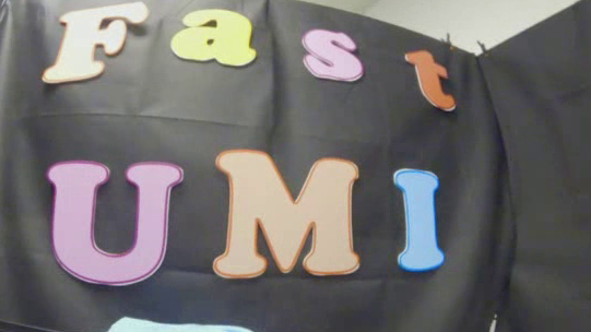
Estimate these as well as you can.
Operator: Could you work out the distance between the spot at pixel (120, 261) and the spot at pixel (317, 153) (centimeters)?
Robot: My estimate is 55.2 cm.
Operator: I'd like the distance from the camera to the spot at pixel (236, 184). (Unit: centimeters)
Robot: Roughly 79.5 cm from the viewpoint.
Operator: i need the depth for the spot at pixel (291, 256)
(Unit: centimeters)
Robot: I'd estimate 77.7 cm.
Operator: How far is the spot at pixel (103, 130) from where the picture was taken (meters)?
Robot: Estimated at 0.757 m.
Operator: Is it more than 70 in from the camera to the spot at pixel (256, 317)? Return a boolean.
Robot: False
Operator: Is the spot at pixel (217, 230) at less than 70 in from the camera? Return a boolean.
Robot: True
